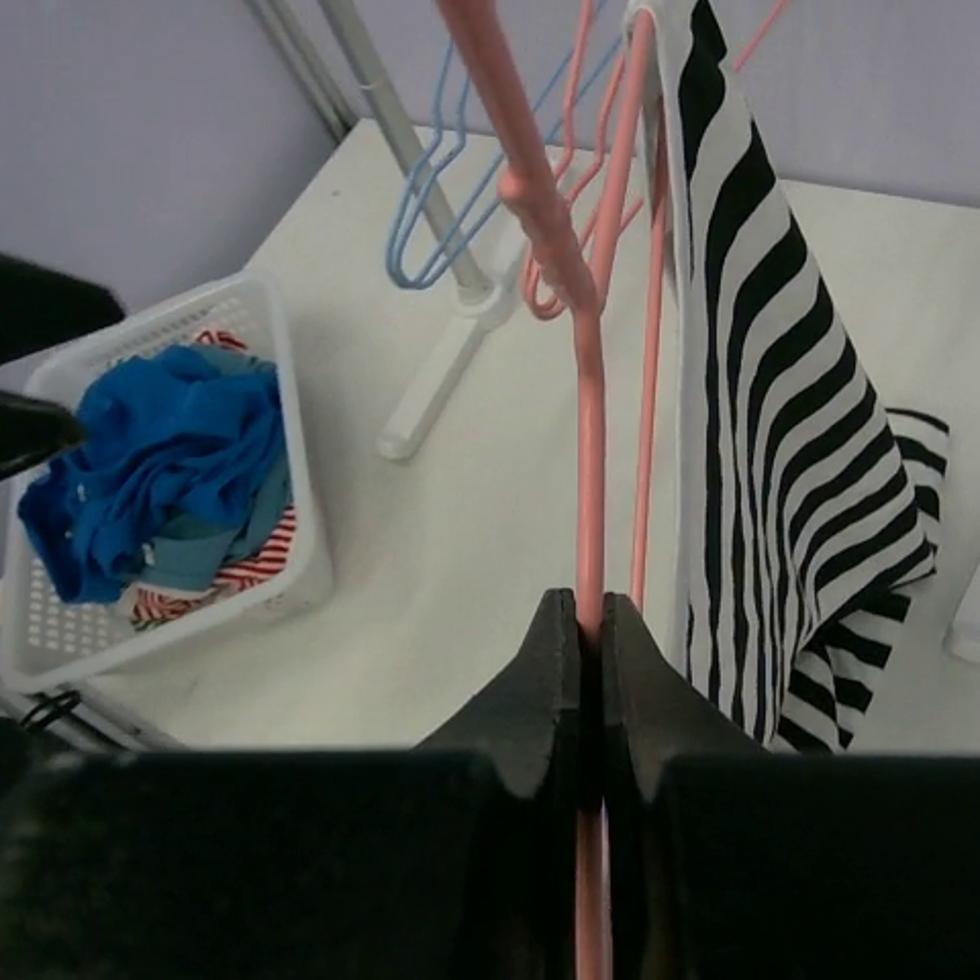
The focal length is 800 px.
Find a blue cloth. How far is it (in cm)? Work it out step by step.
Pixel: (182, 423)
Opposite edges: (26, 528), (278, 397)
Size in the image = √((278 − 26)² + (528 − 397)²) = 284 px
True size ≈ 22.3 cm
Depth = focal length × true size / size in the image = 800 × 22.3 / 284 = 62.8 cm
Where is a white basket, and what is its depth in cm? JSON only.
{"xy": [56, 644], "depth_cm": 63.6}
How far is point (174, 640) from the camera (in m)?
0.57
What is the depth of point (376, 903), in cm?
3.0
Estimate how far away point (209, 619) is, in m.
0.57
